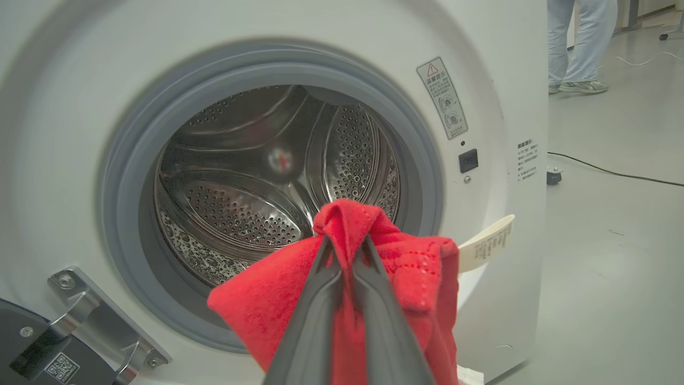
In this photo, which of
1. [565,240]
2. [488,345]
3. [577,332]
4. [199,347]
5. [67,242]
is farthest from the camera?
[565,240]

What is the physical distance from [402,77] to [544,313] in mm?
614

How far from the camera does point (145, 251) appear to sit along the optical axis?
0.724 ft

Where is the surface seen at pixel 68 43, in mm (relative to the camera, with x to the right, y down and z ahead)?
(-169, -92, 150)

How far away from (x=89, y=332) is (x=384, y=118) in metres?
0.317

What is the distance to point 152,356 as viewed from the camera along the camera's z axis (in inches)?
9.94

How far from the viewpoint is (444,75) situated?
0.231m

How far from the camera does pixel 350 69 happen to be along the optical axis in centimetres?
20.4

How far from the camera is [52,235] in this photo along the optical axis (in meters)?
0.194

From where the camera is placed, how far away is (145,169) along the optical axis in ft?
0.648

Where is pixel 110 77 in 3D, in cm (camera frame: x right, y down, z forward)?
(-15.4, -7.6, 16.9)

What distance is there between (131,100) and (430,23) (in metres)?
0.232

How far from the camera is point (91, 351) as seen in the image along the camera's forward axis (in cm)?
20.2

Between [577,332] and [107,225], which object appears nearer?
[107,225]

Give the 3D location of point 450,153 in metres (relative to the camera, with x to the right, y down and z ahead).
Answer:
(0.113, -0.036, 0.263)

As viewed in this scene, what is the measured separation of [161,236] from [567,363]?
0.679 m

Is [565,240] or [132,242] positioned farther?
[565,240]

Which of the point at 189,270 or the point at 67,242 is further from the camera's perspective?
the point at 189,270

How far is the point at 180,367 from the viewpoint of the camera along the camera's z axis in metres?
0.268

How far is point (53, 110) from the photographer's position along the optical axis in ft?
0.546

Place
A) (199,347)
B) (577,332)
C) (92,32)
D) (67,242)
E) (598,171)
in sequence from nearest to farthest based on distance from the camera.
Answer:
(92,32) < (67,242) < (199,347) < (577,332) < (598,171)

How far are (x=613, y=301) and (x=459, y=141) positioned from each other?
0.587 metres

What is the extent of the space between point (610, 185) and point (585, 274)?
0.427 meters
